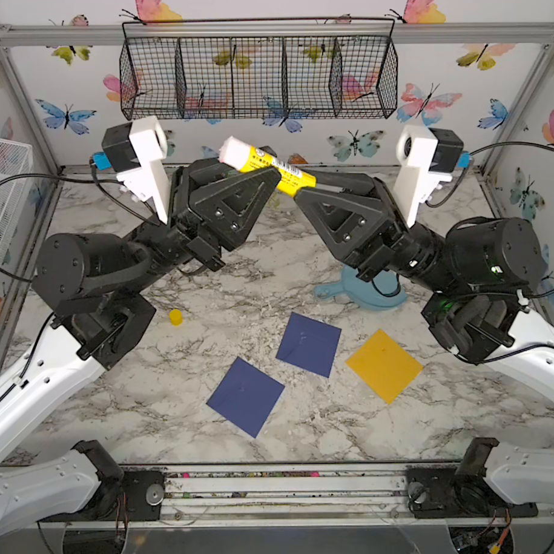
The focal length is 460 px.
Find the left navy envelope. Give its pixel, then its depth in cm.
(246, 395), 86.8 cm
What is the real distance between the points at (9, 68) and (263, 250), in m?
0.698
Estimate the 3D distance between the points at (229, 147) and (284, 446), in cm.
63.4
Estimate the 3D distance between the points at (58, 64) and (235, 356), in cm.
75.0
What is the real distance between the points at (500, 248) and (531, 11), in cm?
80.0
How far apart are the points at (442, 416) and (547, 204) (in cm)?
54.9
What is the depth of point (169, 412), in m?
0.846
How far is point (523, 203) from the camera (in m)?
1.128
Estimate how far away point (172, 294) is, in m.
0.997
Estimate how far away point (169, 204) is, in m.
0.421
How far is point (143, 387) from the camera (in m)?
0.873
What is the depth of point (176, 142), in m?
1.219
